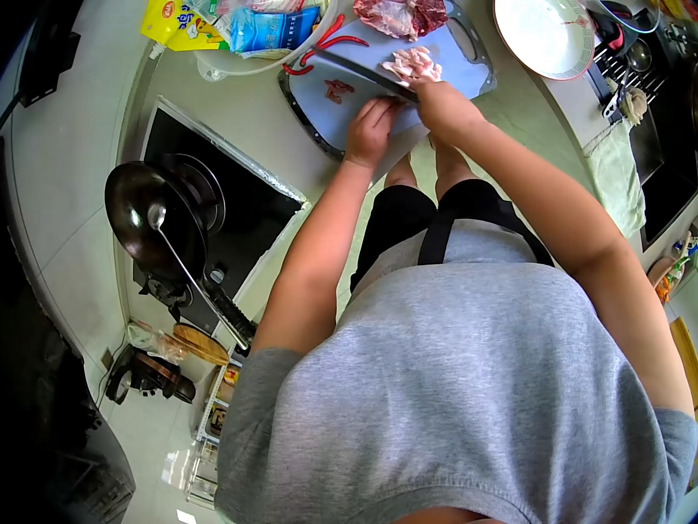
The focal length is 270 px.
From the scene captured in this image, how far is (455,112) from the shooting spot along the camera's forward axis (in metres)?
0.278

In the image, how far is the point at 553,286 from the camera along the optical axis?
0.160m

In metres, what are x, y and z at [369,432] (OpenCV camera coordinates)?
(0.011, 0.110, 0.148)

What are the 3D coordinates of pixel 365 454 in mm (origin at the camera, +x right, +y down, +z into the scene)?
(8, 124, 141)

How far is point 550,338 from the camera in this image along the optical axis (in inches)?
5.32

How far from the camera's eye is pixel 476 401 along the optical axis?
0.431 ft

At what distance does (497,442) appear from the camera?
11.3cm

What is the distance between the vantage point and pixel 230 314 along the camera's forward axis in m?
0.495

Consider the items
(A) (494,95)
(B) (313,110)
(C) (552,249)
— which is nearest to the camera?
(C) (552,249)

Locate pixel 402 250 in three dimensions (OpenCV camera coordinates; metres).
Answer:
(0.071, -0.015, 0.353)

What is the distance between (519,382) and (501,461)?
5.5 centimetres

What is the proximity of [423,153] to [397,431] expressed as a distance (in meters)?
1.266

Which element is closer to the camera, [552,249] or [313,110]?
[552,249]

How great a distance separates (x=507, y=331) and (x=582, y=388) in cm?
7.1

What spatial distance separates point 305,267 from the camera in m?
0.356

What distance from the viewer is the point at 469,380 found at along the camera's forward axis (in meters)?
0.141

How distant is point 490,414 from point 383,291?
5.00 inches

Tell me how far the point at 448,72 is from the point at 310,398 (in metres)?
0.482

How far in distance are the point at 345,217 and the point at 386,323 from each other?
237 mm

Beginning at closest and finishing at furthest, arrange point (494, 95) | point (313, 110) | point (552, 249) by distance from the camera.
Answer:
point (552, 249) < point (313, 110) < point (494, 95)

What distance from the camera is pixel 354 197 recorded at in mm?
404

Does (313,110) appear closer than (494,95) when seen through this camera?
Yes
